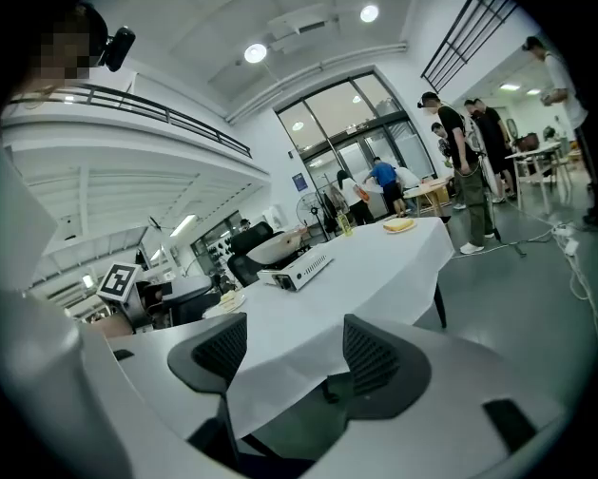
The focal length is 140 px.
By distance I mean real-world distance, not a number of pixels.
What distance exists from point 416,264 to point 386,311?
0.610ft

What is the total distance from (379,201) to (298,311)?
4156mm

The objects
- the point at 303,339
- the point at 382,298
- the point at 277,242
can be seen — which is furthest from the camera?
the point at 277,242

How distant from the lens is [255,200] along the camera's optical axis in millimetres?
4180

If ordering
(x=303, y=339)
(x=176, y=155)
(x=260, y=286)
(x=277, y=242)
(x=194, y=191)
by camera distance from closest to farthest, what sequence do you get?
(x=303, y=339), (x=277, y=242), (x=260, y=286), (x=176, y=155), (x=194, y=191)

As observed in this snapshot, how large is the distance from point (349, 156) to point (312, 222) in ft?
7.075

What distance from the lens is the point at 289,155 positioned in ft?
12.053

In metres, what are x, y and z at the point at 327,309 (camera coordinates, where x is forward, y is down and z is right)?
(0.348, 0.181, 0.074)

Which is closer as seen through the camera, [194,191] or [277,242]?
[277,242]

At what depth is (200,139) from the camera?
5.340 feet

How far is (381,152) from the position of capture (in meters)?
3.378

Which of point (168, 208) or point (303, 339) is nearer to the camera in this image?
point (303, 339)

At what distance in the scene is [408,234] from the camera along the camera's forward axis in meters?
0.530

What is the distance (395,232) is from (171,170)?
2.902m

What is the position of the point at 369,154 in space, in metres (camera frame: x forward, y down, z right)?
(3.466, -2.363, 1.951)

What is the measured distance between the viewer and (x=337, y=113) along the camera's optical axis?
3390 mm

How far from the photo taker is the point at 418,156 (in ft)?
10.283

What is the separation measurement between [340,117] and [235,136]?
318.7cm

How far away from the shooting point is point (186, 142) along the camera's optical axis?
1.455 meters

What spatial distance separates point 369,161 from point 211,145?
3774 mm

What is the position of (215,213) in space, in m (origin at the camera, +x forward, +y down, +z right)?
(4.482, -0.904, -2.848)

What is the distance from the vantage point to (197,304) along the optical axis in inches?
8.24
